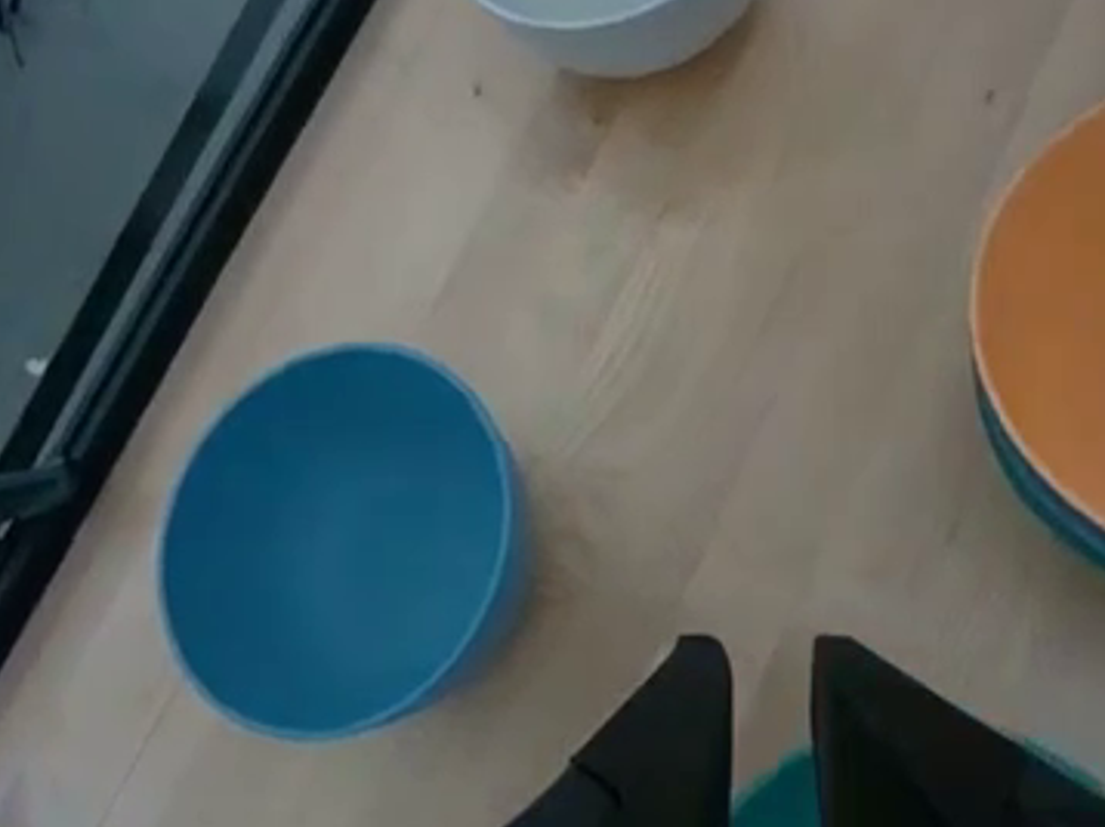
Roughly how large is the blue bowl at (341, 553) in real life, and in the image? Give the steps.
Actual span ≈ 14.8 cm
Opposite edges: (342, 347), (342, 735)
Span in the image = 735 − 347 = 388 px
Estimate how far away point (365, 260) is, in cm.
48.4
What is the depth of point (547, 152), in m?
0.47
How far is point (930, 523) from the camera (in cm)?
38.0
